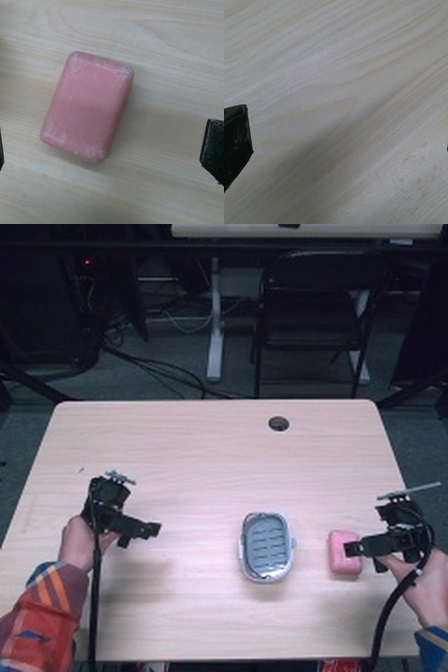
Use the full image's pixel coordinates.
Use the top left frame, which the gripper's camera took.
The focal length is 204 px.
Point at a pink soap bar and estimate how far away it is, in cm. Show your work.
Position in the image: (87, 105)
Opposite edges: (70, 152), (104, 58)
Size in pixels = √((104 − 70)² + (152 − 58)²) = 100 px
Physical size ≈ 7.2 cm
Depth = focal length × physical size / size in pixels = 204 × 7.2 / 100 = 14.7 cm
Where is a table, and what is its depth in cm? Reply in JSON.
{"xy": [184, 42], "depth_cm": 16.8}
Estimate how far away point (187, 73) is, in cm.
16.4
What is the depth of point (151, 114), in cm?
16.6
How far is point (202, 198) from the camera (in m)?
0.152
